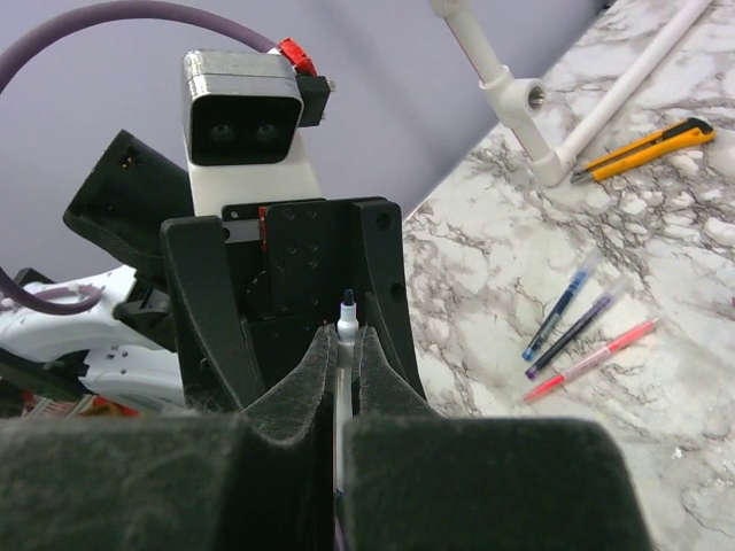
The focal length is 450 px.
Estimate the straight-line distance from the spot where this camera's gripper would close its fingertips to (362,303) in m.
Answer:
0.05

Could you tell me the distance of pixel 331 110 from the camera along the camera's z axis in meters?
0.65

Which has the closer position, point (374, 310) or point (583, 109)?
point (374, 310)

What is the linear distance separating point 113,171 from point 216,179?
7.0cm

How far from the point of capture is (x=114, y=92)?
53.4 centimetres

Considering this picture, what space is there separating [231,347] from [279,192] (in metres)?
0.07

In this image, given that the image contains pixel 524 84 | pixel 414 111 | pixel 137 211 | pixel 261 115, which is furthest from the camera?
pixel 414 111

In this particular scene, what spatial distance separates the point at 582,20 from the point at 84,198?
0.84 metres

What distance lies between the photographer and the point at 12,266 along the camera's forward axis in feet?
1.87

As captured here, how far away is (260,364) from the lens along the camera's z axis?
199 mm

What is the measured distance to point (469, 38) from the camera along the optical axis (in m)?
0.43

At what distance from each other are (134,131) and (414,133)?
404mm

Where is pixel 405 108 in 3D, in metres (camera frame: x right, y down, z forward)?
(0.054, -0.265, 0.700)

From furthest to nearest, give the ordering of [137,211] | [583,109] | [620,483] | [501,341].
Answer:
[583,109] > [501,341] > [137,211] > [620,483]

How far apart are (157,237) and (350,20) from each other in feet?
1.65

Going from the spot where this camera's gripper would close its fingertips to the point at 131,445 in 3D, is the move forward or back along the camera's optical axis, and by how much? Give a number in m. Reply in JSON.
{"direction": "back", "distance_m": 0.117}

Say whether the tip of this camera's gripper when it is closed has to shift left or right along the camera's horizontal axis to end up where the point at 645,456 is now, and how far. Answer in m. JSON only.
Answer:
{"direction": "right", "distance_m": 0.230}

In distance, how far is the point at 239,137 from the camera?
0.594 feet

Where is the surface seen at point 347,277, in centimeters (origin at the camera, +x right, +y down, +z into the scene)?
(-1.1, -0.1, 21.0)

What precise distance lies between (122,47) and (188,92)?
0.47m

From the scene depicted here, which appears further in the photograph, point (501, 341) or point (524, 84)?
point (501, 341)

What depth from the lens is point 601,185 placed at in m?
0.53

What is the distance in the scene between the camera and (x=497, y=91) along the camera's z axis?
1.546 ft

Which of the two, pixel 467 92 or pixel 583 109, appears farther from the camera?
pixel 467 92

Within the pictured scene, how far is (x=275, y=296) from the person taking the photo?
0.20 m

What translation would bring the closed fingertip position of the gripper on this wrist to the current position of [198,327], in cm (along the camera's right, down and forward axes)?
(-5.5, -0.2, 0.8)

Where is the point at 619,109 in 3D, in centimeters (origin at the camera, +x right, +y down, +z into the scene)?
(32.2, -22.0, 57.8)
